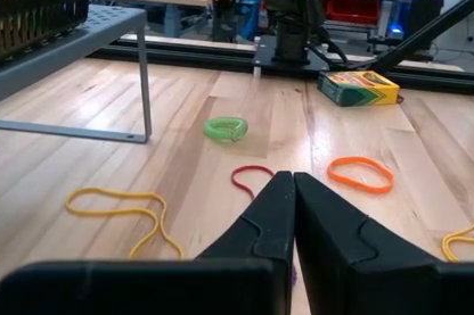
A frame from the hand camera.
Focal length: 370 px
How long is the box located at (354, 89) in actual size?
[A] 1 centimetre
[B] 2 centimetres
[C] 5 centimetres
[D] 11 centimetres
D

